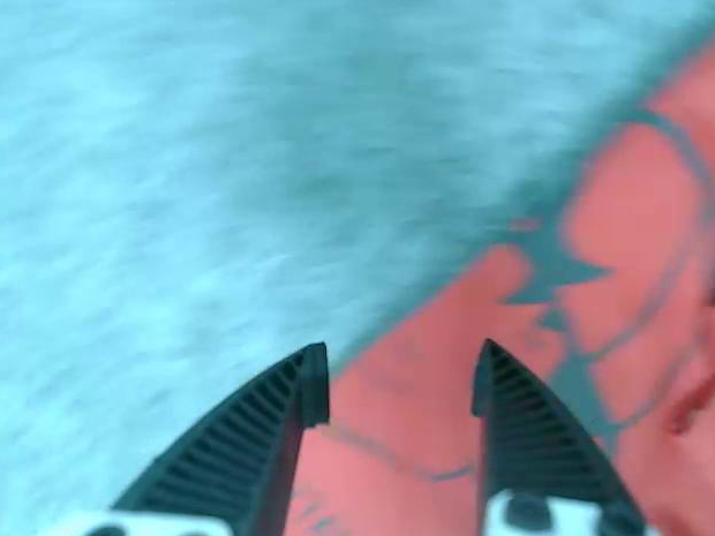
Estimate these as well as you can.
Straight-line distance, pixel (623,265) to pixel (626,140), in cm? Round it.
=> 4 centimeters
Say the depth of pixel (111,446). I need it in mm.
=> 187 millimeters
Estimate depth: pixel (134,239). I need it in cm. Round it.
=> 17 centimeters
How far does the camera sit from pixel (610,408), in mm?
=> 157 millimeters
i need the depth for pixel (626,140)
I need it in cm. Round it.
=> 15 centimeters
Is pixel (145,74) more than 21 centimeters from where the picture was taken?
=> No
